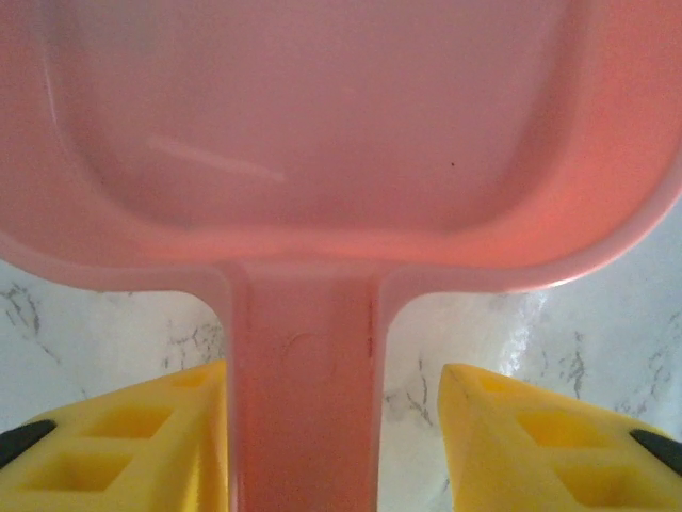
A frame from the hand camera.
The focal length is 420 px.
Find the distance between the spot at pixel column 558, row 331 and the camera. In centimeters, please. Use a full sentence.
The depth of the spot at pixel column 558, row 331 is 10.4 cm.

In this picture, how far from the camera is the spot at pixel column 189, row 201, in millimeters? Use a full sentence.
The camera sees the spot at pixel column 189, row 201 at a depth of 93 mm.

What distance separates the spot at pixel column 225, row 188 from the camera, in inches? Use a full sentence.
The spot at pixel column 225, row 188 has a depth from the camera of 3.7 in.

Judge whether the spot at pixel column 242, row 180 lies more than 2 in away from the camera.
Yes.

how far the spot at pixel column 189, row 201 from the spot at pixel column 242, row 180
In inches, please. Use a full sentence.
distance from the spot at pixel column 189, row 201 to the spot at pixel column 242, row 180 is roughly 0.5 in

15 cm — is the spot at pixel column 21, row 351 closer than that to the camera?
Yes.

